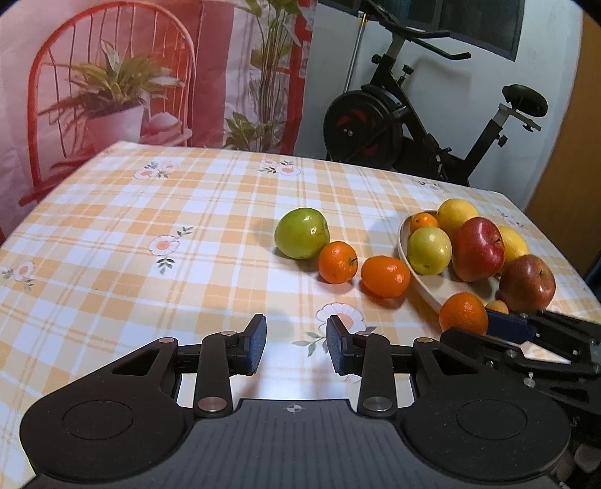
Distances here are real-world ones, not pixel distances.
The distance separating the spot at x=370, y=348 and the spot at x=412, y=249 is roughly 177 millimetres.
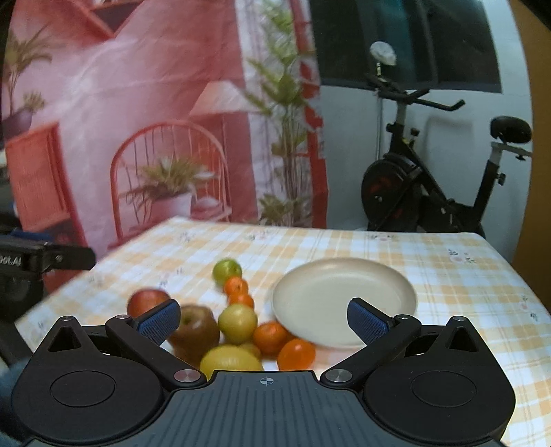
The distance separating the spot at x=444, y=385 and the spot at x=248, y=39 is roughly 1050 millimetres.
